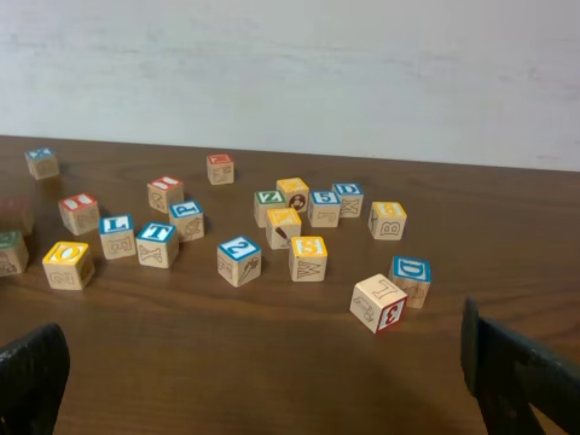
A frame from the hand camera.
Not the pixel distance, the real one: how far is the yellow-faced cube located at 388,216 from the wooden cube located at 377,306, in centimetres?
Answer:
13.2
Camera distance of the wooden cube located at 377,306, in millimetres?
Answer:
300
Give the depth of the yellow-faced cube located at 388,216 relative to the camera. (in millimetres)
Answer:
405
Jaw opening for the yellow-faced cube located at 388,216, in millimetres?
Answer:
37
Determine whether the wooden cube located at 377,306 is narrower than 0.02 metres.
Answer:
no
